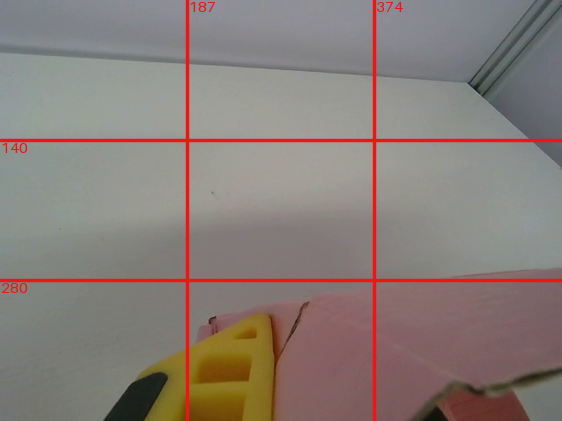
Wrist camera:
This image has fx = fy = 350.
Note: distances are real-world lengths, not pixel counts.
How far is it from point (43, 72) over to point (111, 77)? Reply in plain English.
Roughly 51 mm in a straight line.
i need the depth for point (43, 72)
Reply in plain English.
Its depth is about 278 mm.
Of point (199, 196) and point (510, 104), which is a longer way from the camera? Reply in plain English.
My answer is point (510, 104).
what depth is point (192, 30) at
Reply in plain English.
365 mm or so.
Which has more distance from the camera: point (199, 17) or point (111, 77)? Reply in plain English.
That would be point (199, 17).
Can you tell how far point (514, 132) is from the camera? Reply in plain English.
Depth: 536 mm.
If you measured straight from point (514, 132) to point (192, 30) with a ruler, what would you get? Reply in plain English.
Roughly 498 mm.
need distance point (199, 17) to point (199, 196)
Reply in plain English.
Just about 219 mm.
